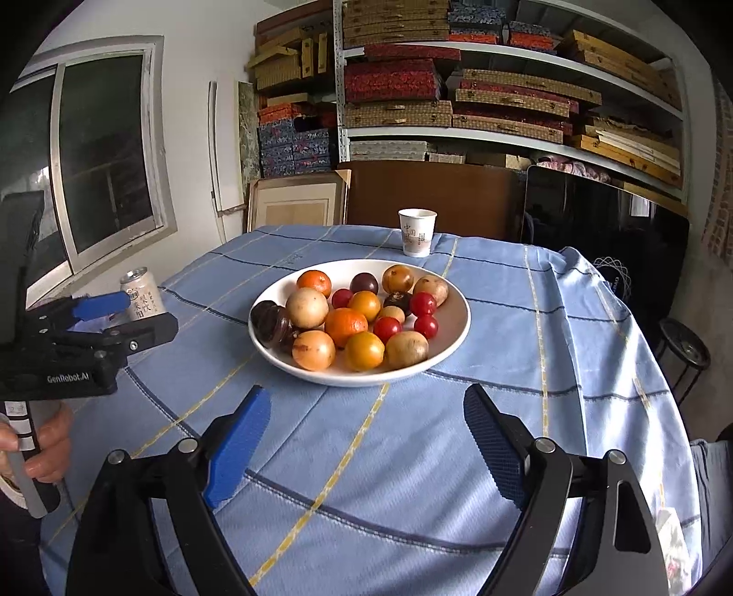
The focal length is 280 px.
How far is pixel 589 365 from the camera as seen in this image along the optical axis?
25.4 centimetres

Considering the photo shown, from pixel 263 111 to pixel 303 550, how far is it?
6.442 ft

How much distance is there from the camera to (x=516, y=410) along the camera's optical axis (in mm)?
225

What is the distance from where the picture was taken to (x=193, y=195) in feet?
3.96

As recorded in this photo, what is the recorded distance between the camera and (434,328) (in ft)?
1.00

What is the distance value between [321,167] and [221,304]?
1.31m

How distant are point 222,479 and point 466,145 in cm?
150.2

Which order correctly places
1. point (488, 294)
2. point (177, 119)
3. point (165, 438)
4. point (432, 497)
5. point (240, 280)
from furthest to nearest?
point (177, 119) → point (240, 280) → point (488, 294) → point (165, 438) → point (432, 497)

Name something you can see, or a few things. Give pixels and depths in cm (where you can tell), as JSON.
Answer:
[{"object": "paper cup", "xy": [417, 232], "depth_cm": 50.3}, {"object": "blue checked tablecloth", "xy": [504, 367], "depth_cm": 27.4}, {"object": "white bowl", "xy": [451, 317], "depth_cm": 32.3}, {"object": "white drink can", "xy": [141, 294], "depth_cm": 32.0}, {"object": "stool", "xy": [685, 349]}]

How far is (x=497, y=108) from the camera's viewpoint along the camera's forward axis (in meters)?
0.94

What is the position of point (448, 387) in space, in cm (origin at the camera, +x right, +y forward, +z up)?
(7.6, 25.7, -7.2)

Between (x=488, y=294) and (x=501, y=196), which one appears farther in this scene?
(x=501, y=196)

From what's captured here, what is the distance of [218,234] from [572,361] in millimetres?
1704

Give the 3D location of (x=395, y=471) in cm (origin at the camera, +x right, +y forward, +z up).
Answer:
(2.0, 18.7, -11.9)

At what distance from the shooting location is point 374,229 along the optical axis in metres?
0.68

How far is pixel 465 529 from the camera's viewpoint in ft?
0.46

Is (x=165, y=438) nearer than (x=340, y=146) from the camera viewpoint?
Yes

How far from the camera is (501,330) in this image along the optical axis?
12.89 inches
